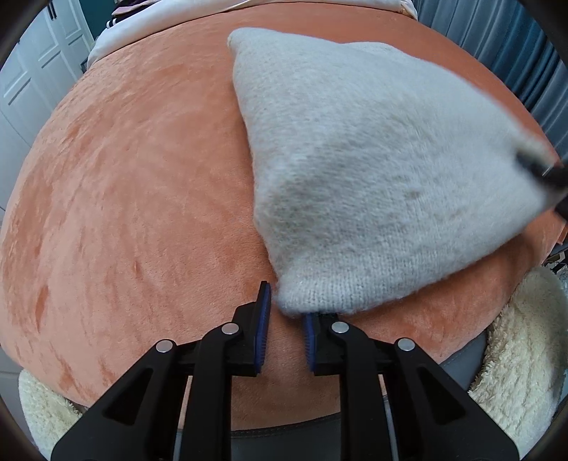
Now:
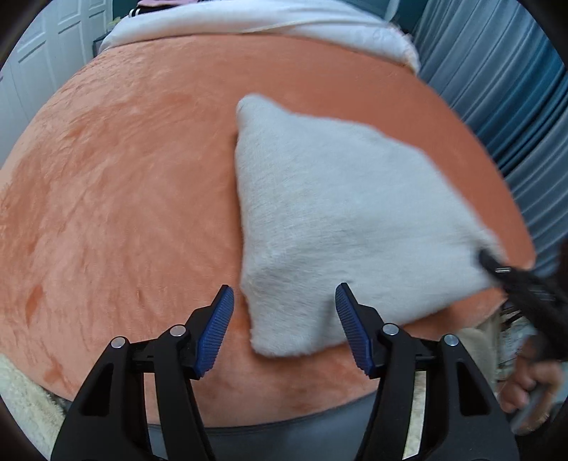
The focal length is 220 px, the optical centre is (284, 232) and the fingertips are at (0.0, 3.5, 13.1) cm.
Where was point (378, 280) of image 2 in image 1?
[449, 189]
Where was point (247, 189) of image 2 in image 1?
[248, 99]
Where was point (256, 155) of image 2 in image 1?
[254, 62]
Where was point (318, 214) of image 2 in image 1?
[350, 97]
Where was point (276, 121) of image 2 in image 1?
[271, 34]
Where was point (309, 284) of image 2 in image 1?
[356, 199]
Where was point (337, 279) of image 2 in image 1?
[397, 189]
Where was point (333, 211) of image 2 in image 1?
[371, 93]
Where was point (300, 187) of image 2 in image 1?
[317, 74]
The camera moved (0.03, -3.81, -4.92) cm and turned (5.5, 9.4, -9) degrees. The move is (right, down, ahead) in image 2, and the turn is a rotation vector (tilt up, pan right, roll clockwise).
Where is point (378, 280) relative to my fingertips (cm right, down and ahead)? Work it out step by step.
In image 1: (449, 189)
Lens distortion: too large to triangulate
Estimated depth ~ 14.9 cm
Right of the camera ~ 6.9 cm
Down from the camera ~ 3.6 cm
Offset = (right, down, depth) - fingertips = (6.9, 3.6, 14.9) - (0.0, 3.5, 13.1) = (6.9, 0.1, 1.8) cm
If I closed now, would that point be between the fingertips? no
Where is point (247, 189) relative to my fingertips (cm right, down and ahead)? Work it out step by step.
In image 1: (248, 99)
Lens distortion: too large to triangulate
Estimated depth ~ 18.0 cm
Right of the camera = (x - centre x) * depth / focal length = (247 - 284) * 18.0 / 220 = -3.0 cm
Down from the camera = (y - centre y) * depth / focal length = (189 - 232) * 18.0 / 220 = -3.5 cm
Offset = (right, down, depth) - fingertips = (-3.0, -3.5, 18.0) - (0.0, 3.5, 13.1) = (-3.0, -7.0, 4.9) cm
If I closed now, would that point be between the fingertips? no
